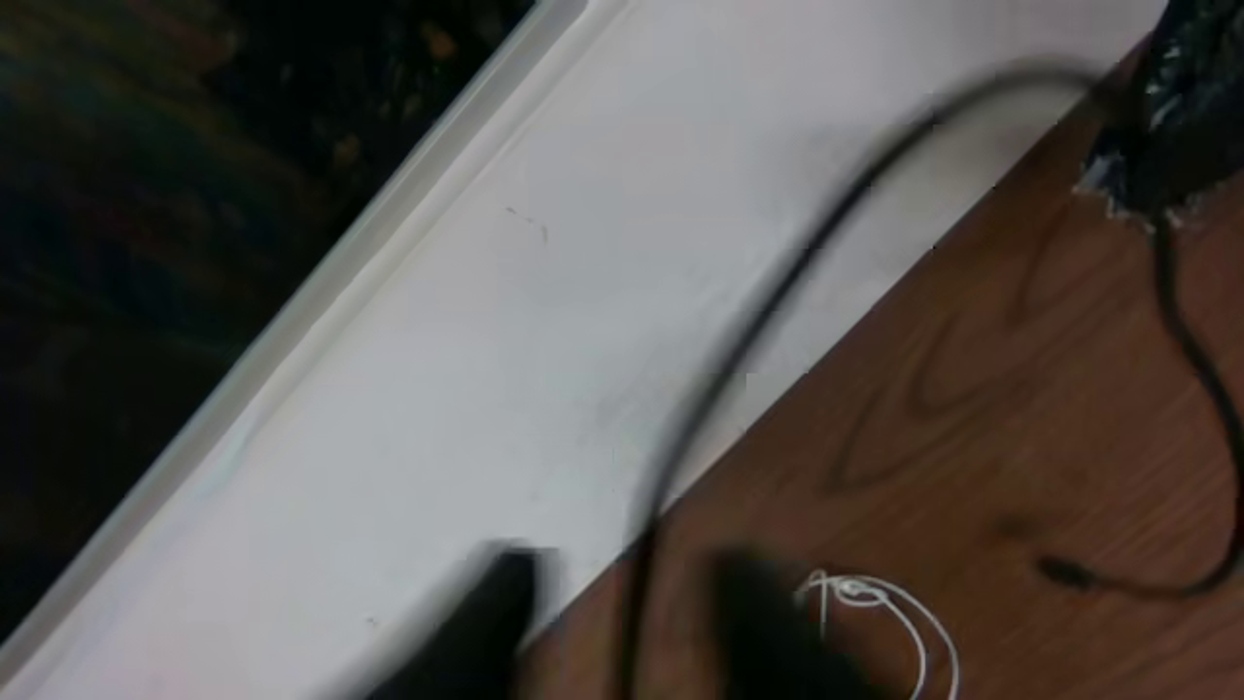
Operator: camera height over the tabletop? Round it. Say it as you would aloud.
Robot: Forty-nine centimetres
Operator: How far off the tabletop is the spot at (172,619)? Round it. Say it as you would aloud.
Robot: Thirty-one centimetres
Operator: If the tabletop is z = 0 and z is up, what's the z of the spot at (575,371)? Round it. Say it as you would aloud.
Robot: Twenty centimetres
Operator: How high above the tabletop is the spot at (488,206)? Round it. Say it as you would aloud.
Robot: Thirty-four centimetres
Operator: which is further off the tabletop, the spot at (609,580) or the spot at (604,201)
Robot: The spot at (604,201)
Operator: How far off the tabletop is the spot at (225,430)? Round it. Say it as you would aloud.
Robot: Thirty-six centimetres
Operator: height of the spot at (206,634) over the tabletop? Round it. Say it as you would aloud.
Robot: Twenty-eight centimetres
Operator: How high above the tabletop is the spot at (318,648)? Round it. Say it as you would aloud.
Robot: Nineteen centimetres
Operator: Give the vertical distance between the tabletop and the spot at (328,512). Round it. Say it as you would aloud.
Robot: Twenty-seven centimetres
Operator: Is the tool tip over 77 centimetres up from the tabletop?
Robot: Nope
